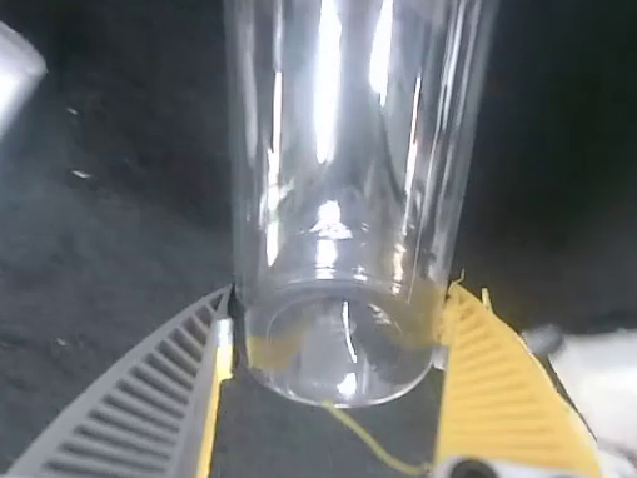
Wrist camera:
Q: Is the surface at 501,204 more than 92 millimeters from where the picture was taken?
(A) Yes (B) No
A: A
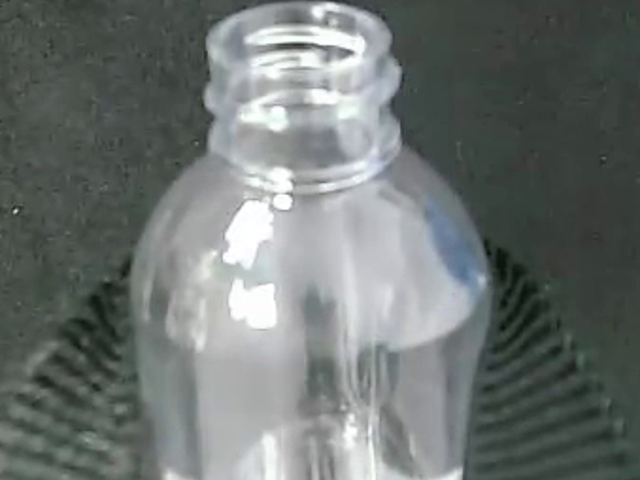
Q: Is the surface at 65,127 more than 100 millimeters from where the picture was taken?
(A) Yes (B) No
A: A
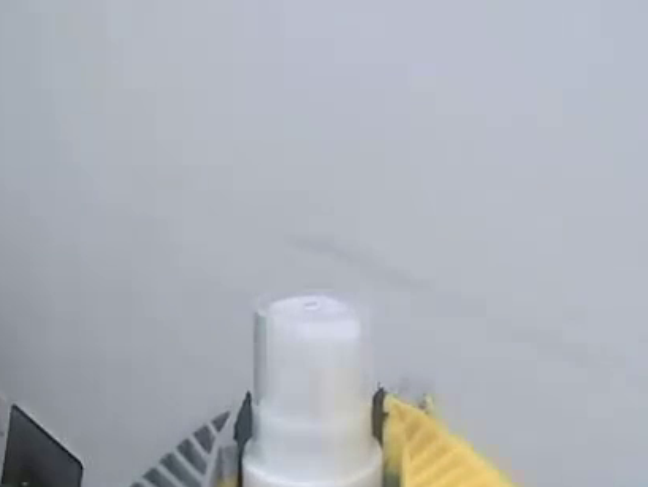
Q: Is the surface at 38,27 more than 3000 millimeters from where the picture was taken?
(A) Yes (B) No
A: B
